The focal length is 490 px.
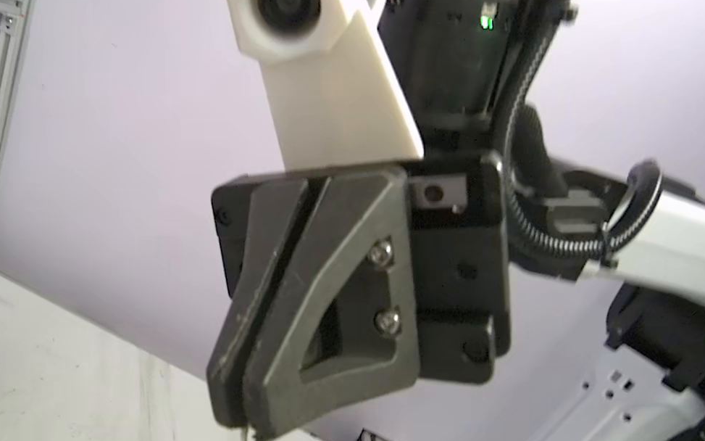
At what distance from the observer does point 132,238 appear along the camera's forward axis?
726 mm

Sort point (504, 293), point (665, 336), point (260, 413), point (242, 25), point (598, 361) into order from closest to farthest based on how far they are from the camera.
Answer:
point (260, 413) → point (242, 25) → point (504, 293) → point (665, 336) → point (598, 361)

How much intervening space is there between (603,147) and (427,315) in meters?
0.625

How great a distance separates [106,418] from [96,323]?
25.6 centimetres

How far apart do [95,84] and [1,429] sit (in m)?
0.467

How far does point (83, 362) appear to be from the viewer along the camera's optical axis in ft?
1.972

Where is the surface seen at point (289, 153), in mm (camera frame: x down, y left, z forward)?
(-23, 24, 179)

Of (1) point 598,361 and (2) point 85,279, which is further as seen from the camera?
(2) point 85,279

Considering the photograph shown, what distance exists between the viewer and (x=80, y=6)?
645mm

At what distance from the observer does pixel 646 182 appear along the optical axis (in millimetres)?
316

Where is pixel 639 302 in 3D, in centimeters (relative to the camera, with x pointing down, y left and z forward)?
(5.9, -20.7, 45.1)

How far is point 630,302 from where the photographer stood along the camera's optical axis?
1.499 feet

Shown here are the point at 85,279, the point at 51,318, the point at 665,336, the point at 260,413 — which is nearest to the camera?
the point at 260,413

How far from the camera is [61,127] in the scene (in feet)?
2.233

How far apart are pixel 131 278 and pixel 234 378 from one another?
0.712 m

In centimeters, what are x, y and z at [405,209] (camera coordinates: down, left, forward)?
(-0.3, -1.4, 16.4)

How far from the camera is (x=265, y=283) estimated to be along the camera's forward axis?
0.432 ft

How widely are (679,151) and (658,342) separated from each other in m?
0.376

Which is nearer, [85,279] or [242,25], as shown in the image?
[242,25]

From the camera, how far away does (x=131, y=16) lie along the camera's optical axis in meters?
0.654

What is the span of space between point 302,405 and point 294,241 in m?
0.046

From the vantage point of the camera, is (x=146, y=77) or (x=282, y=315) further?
(x=146, y=77)

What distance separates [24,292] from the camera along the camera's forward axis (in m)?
0.658
